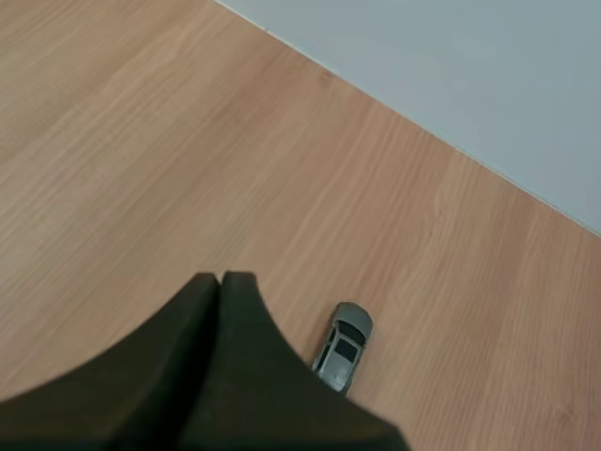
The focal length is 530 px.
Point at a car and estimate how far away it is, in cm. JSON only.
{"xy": [351, 327], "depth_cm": 33.4}
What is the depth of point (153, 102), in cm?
41.1
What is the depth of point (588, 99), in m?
0.376
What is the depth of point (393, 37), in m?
0.426
